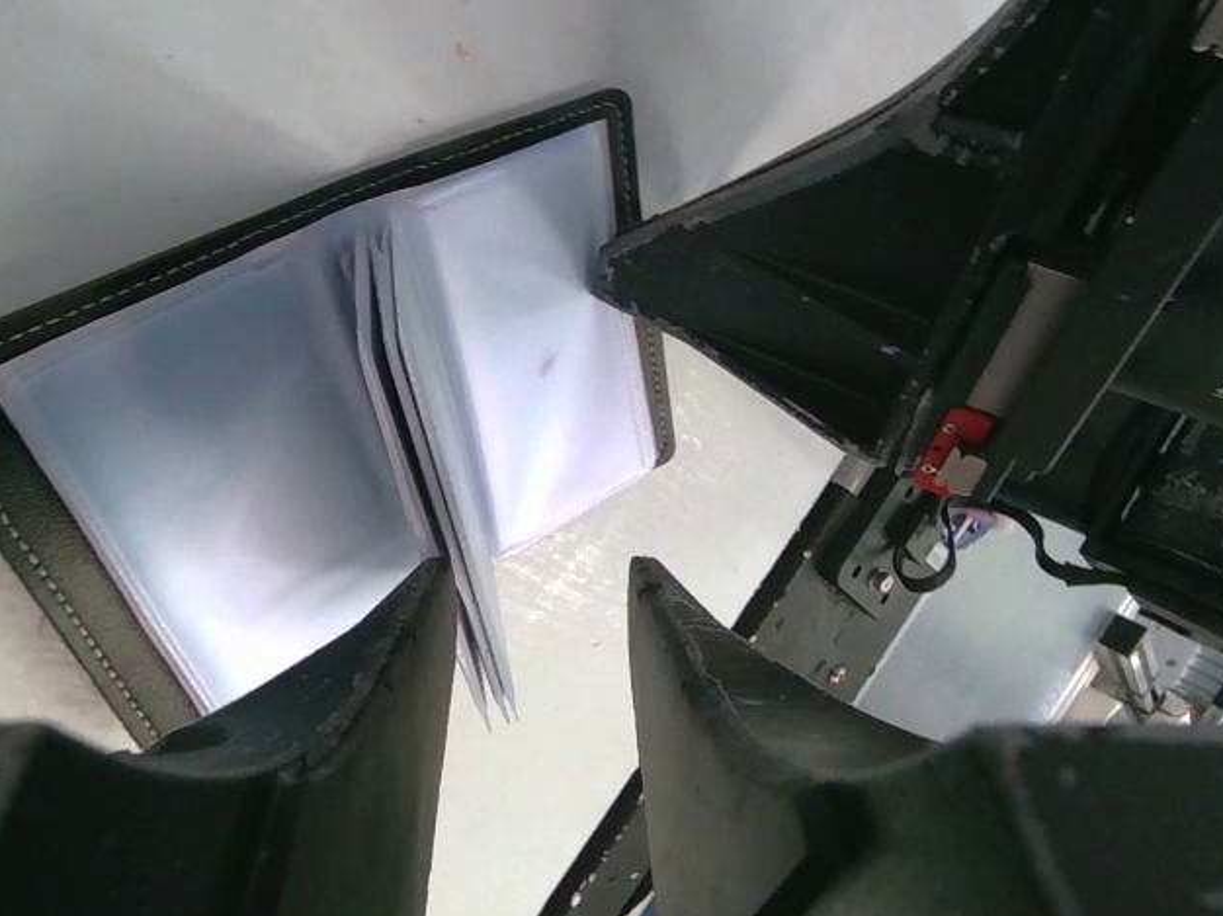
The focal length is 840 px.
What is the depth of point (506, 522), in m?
0.227
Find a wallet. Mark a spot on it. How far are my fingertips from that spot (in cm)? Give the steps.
Where the fingertips would meet: at (538, 572), depth: about 14.9 cm
Wallet: at (338, 399), depth: about 18.2 cm
Forward = object depth - fingertip depth = 18.2 - 14.9 = 3.3 cm
Right of the fingertips: about -4.4 cm
Down from the fingertips: about -3.4 cm
Straight-line distance = sqrt(forward^2 + right^2 + down^2) = sqrt(3.3^2 + (-4.4)^2 + (-3.4)^2) = 6.5 cm
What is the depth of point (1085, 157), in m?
0.126
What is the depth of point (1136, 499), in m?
0.292
